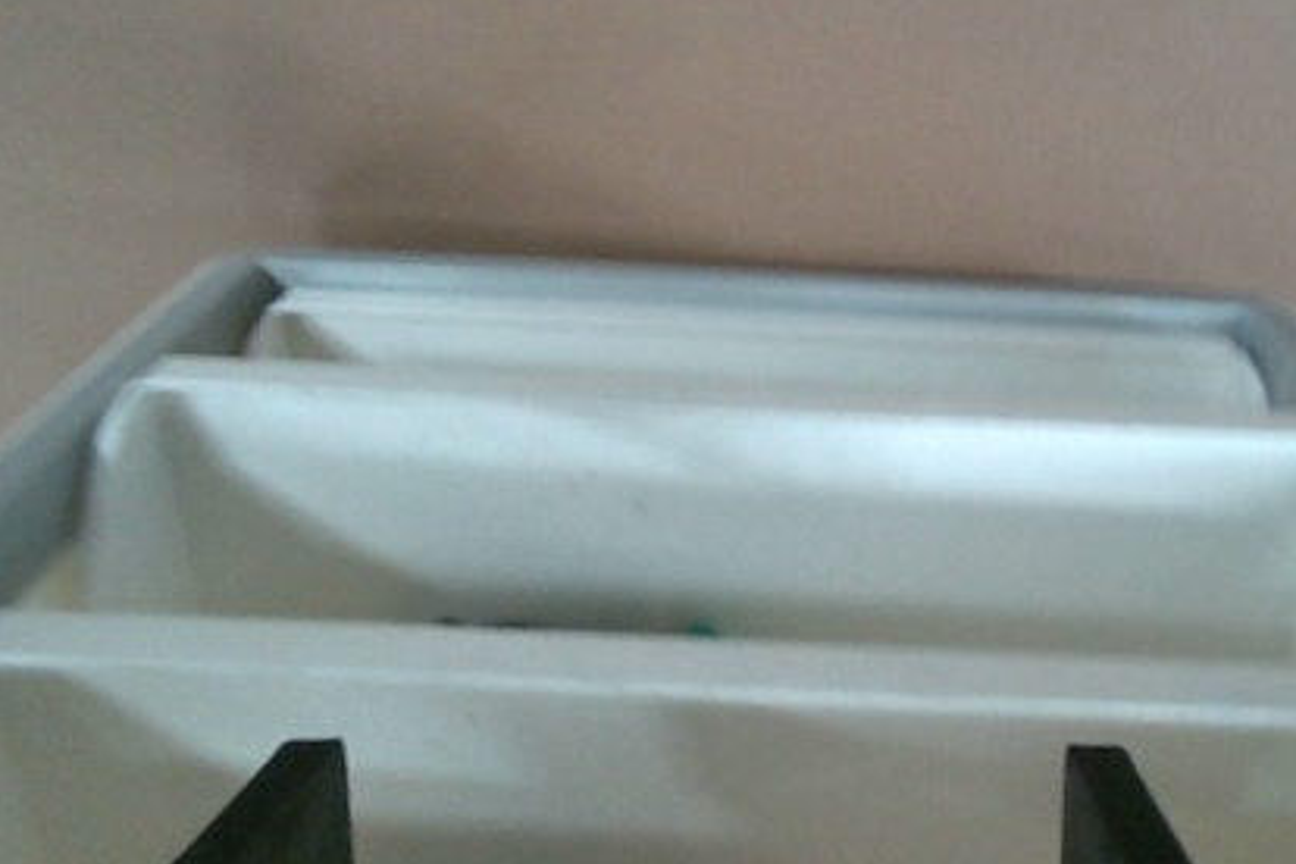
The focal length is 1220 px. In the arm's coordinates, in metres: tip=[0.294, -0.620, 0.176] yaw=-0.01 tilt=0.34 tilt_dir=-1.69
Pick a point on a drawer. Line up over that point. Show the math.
Drawer: pixel (712, 765)
Going straight down, the gripper lands at: (722, 689)
Offset right in the image ≈ -0.003 m
Offset up in the image ≈ -0.016 m
Image right, in the arm's axes = (cos(yaw), sin(yaw)) = (cos(-0.01), sin(-0.01)) = (1.000, -0.010)
Image up, in the arm's axes = (-sin(yaw), cos(yaw)) = (0.010, 1.000)
Move = offset right × image right + offset up × image up = -0.003 × (1.000, -0.010) + (-0.016) × (0.010, 1.000) = (-0.003, -0.016) m
Goal = tip + move = (0.294, -0.620) + (-0.003, -0.016) = (0.291, -0.636) m
Distance to move = √((-0.003)² + (-0.016)²) = 0.016 m
Lined up already (within 0.02 m)? 0.016 < 0.02, so yes
